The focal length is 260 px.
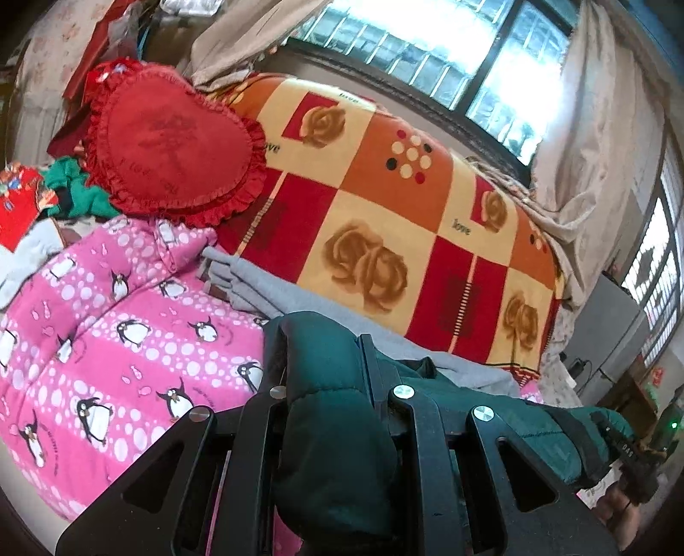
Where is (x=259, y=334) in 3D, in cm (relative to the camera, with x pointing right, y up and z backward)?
(-12.8, -8.8, -40.9)

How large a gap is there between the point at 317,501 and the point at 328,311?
1.546ft

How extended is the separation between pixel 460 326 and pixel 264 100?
76.4 cm

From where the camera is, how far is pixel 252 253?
525 millimetres

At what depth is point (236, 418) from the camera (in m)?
0.074

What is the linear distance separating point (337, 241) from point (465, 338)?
409 mm

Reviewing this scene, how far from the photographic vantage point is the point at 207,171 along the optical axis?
454 mm

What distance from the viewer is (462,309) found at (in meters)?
0.620

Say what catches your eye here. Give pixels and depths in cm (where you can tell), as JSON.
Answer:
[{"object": "green garment", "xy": [74, 192]}, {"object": "chequered blanket", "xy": [384, 223], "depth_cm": 58.7}, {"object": "pink quilt", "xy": [128, 342], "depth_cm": 25.7}, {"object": "dark green padded jacket", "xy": [334, 427], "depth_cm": 6.8}, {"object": "window", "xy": [427, 51]}, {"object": "red heart-shaped cushion", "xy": [170, 141], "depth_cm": 37.8}]

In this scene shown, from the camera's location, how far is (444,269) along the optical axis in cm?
61.3

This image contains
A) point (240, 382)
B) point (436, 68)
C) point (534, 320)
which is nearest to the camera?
point (240, 382)

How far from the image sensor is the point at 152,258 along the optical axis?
14.95 inches

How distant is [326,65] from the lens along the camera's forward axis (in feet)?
2.361

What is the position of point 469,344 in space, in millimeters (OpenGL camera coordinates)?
(345, -170, -618)

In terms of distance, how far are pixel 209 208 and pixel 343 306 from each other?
0.347 meters

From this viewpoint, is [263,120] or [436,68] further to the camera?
[436,68]

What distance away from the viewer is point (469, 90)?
31.86 inches

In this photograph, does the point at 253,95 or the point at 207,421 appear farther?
the point at 253,95
